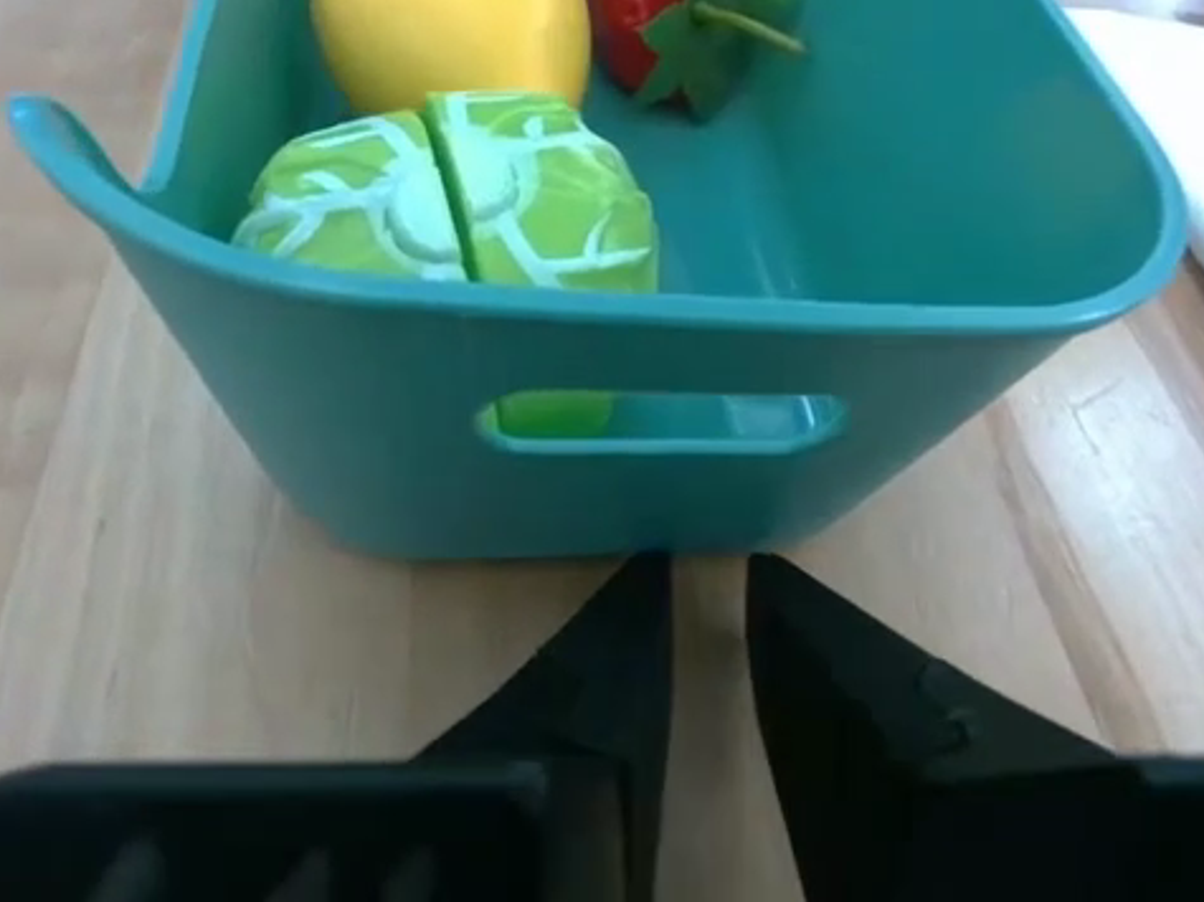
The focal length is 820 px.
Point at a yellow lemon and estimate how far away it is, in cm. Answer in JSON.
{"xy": [416, 41], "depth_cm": 10.6}
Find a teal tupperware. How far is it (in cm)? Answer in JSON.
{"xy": [923, 209], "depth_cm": 11.8}
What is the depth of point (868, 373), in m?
0.071
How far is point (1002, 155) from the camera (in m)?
0.105
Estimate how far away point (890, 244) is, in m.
0.124
